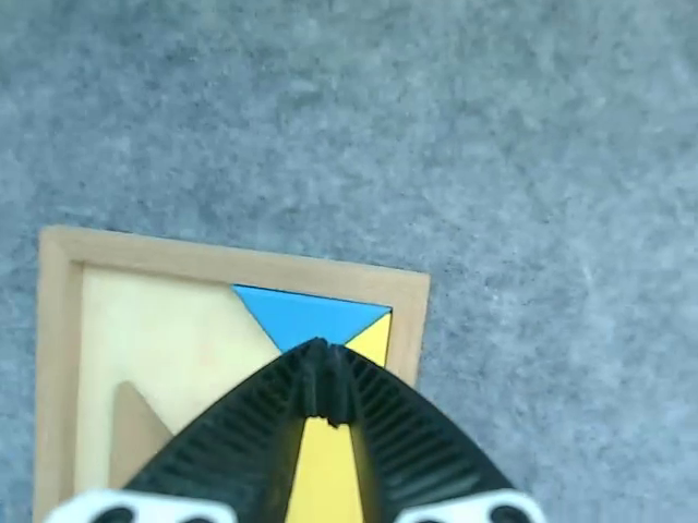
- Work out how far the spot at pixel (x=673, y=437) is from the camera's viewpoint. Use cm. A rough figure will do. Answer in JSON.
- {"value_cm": 15}
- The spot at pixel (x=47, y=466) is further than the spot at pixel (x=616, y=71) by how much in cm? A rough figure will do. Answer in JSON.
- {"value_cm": 3}
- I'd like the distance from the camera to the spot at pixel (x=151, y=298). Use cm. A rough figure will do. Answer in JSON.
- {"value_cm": 16}
